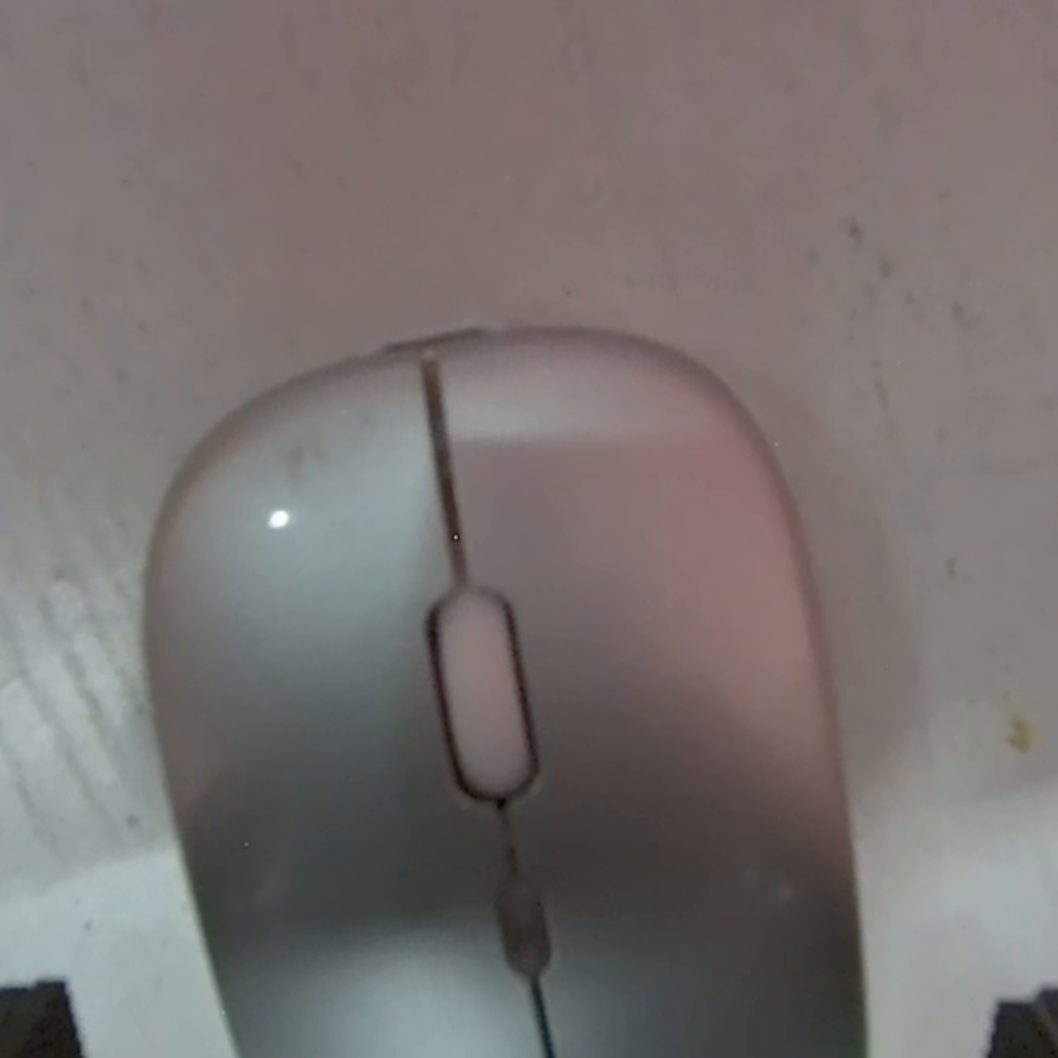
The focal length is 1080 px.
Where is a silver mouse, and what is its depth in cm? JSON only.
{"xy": [483, 624], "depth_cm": 9.0}
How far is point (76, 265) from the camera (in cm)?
9.4
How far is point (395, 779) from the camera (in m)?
0.090
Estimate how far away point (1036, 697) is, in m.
0.116
